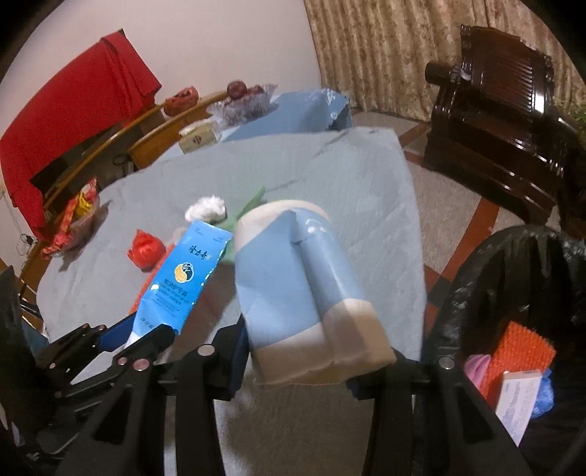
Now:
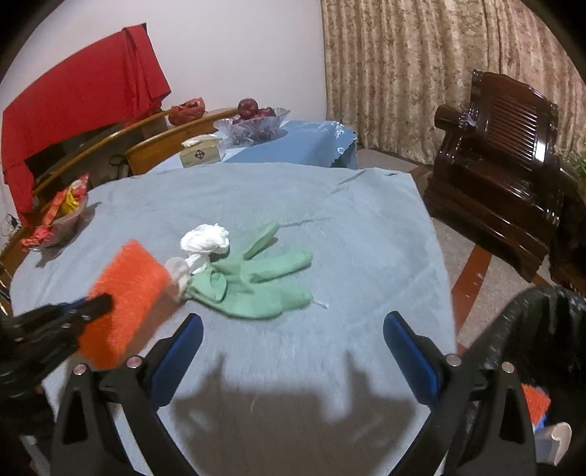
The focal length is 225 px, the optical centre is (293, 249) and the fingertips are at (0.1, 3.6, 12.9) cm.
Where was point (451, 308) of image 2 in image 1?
[420, 244]
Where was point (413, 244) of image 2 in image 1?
[388, 190]
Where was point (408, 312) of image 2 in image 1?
[378, 248]
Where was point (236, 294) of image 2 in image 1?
[232, 248]
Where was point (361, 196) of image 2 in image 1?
[343, 154]
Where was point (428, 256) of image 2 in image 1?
[400, 199]
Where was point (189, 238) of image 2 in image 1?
[191, 210]
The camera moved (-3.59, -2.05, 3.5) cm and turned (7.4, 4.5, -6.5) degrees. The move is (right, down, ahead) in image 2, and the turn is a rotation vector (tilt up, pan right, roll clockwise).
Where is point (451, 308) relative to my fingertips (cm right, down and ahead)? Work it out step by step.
In image 1: (420, 244)
Lens distortion: too large to triangulate
Depth by eye: about 15.4 cm
Right of the camera: about 13.6 cm
Down from the camera: about 5.1 cm
From the fingertips = (right, down, depth) - fingertips = (13.6, 5.1, 15.4) - (0.1, 3.6, 12.9) = (13.5, 1.5, 2.5) cm
If I closed now, would that point be between the fingertips? no
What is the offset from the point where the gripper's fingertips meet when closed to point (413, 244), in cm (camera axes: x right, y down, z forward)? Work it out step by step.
In image 1: (388, 190)
Lens distortion: too large to triangulate
Depth by eye: about 23.1 cm
Right of the camera: about 13.7 cm
Down from the camera: about -0.5 cm
From the fingertips = (right, down, depth) - fingertips = (13.7, -0.5, 23.1) - (0.1, 3.6, 12.9) = (13.6, -4.1, 10.2) cm
If I closed now, would that point be between the fingertips? no
